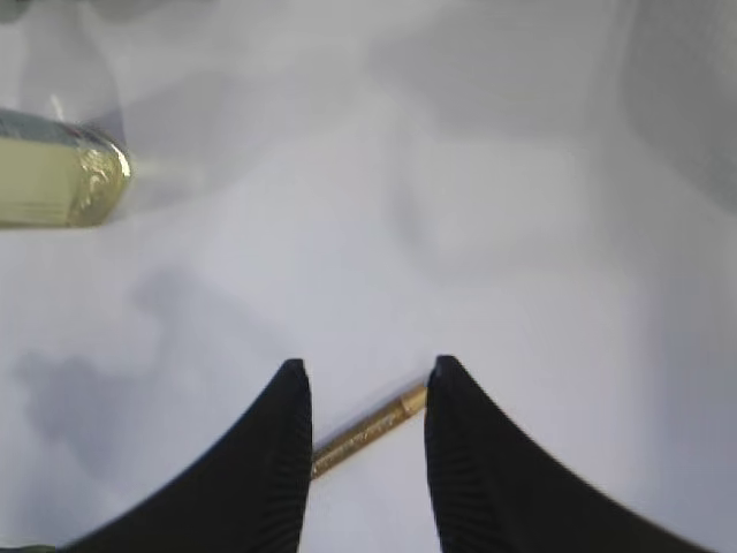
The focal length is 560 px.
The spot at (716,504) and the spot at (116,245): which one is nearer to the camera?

the spot at (716,504)

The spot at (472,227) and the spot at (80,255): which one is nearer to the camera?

the spot at (472,227)

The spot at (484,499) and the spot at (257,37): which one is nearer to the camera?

the spot at (484,499)

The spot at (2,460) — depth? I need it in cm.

41.0 centimetres

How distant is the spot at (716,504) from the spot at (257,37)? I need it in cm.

36.3 centimetres

